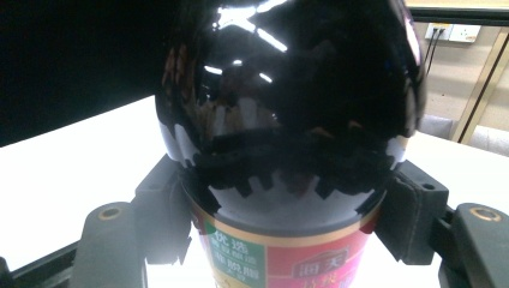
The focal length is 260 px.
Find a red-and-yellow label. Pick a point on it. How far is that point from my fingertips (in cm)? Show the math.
Where the fingertips would meet: pixel (274, 158), depth ≈ 11.2 cm
Red-and-yellow label: pixel (257, 261), depth ≈ 6.7 cm
Forward = object depth − fingertip depth = 6.7 − 11.2 = -4.5 cm
Right of the fingertips ≈ -0.8 cm
Down from the fingertips ≈ 2.4 cm
Straight-line distance = √(forward² + right² + down²) = √((-4.5)² + (-0.8)² + 2.4²) = 5.2 cm
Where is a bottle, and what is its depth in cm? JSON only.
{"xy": [291, 99], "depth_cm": 4.6}
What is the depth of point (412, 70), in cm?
5.0
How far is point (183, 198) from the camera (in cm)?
7.9
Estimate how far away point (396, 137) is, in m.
0.053
